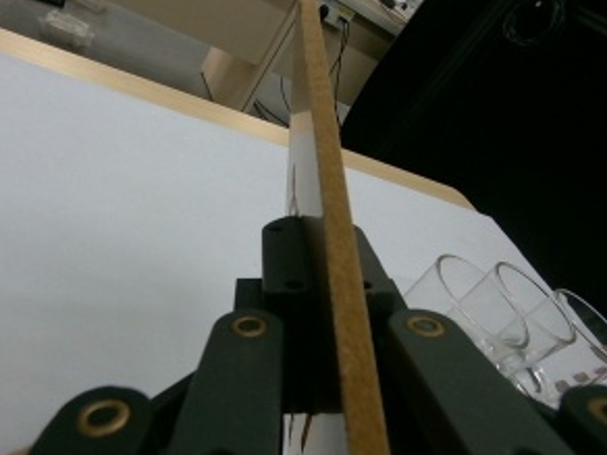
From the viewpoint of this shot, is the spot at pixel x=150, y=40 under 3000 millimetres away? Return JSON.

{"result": true}

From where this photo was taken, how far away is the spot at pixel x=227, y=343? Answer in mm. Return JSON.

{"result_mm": 68}

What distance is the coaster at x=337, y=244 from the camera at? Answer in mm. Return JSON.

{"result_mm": 74}

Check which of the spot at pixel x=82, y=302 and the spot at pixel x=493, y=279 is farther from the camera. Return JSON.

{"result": "spot at pixel x=493, y=279"}

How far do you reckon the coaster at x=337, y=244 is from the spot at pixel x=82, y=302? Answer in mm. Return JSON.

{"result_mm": 202}

